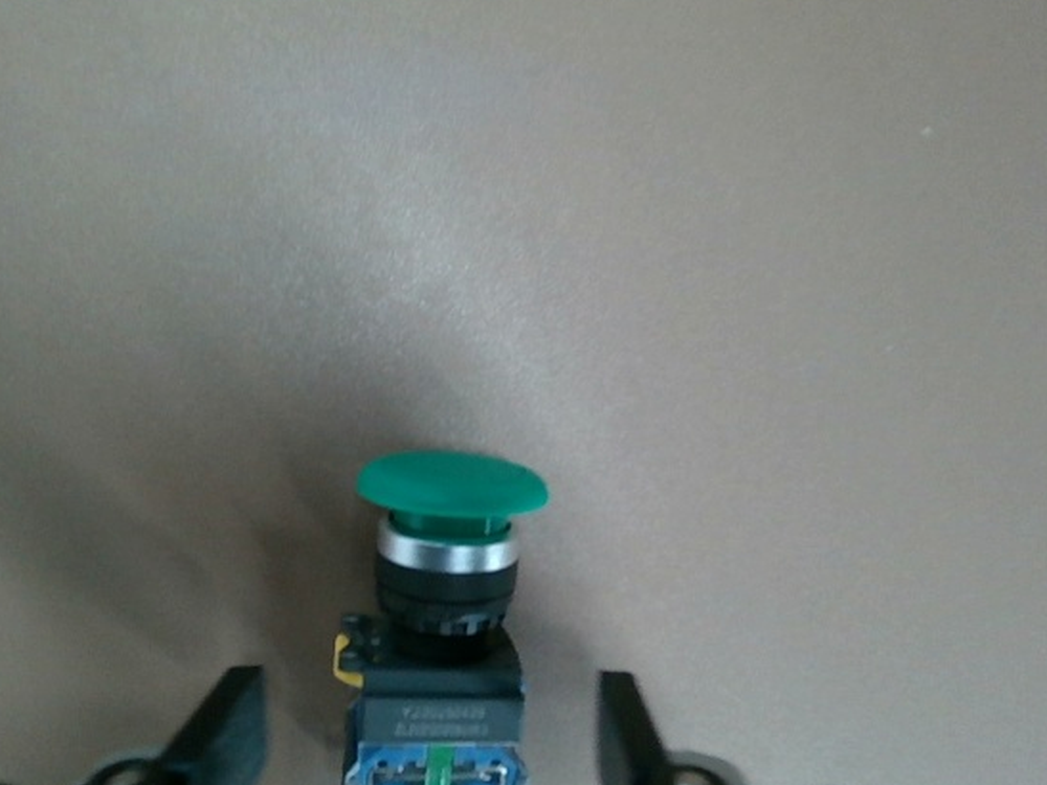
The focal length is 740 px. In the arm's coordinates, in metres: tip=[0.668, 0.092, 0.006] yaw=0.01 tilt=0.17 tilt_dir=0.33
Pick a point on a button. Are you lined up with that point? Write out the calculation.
Button: at (439, 644)
Going straight down, the gripper lands at: (436, 703)
Error right in the image: about -0.001 m
Error up in the image: about 0.019 m
Image right, in the arm's axes = (cos(yaw), sin(yaw)) = (cos(0.01), sin(0.01)) = (1.000, 0.010)
Image up, in the arm's axes = (-sin(yaw), cos(yaw)) = (-0.010, 1.000)
Move = error right * image right + error up * image up = -0.001 * (1.000, 0.010) + 0.019 * (-0.010, 1.000) = (-0.001, 0.019) m
Goal = tip + move = (0.668, 0.092) + (-0.001, 0.019) = (0.667, 0.111) m
Distance to move = sqrt((-0.001)^2 + 0.019^2) = 0.019 m
Lined up (within 0.02 m)? 0.019 < 0.02, so yes
